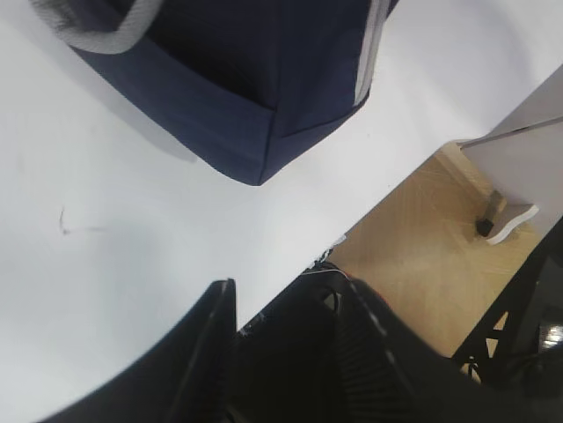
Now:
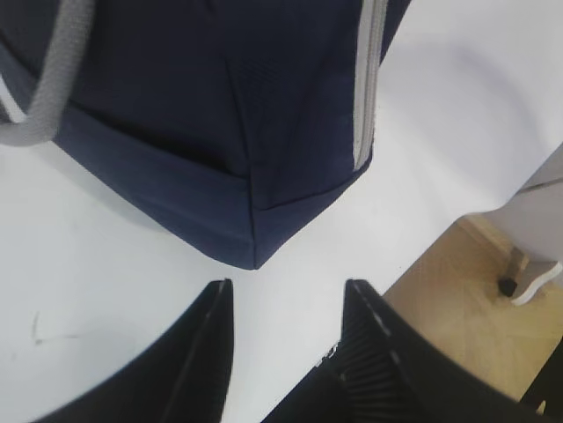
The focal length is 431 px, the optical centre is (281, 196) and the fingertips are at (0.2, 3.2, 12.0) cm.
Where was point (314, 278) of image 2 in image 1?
[308, 197]
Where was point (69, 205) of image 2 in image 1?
[84, 112]
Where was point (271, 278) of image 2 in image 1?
[269, 193]
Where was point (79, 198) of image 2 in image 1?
[93, 106]
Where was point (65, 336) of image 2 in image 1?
[89, 228]
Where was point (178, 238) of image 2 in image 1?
[190, 152]
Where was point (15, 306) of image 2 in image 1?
[42, 199]
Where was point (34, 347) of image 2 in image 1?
[62, 236]
